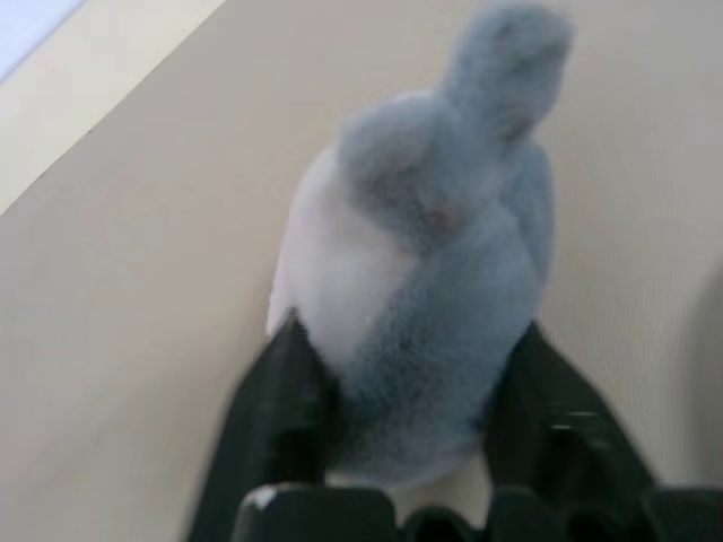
(1) Report the point-to-point distance between the small grey-white pouch seen at (424,272) and the spot at pixel (290,342).
Solution: 2.5 centimetres
(2) Report the point-to-point distance between the spot at pixel (367,474) and the spot at pixel (443,111).
1) 14.5 centimetres
2) 9.4 centimetres
3) 6.1 centimetres
Solution: 3)
(3) Report the point-to-point distance between the spot at pixel (639,304) and the spot at pixel (540,247).
1) 3.5 centimetres
2) 6.9 centimetres
Solution: 2)
